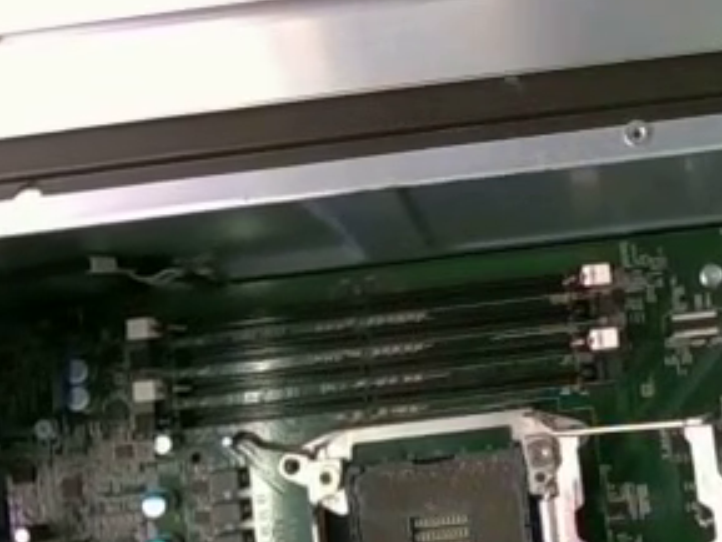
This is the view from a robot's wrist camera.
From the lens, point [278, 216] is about 27.3 cm away.
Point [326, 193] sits 18.7 cm from the camera.
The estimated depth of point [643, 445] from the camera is 31.4 cm.
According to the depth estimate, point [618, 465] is 31.5 cm from the camera.
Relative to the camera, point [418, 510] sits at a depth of 32.1 cm.
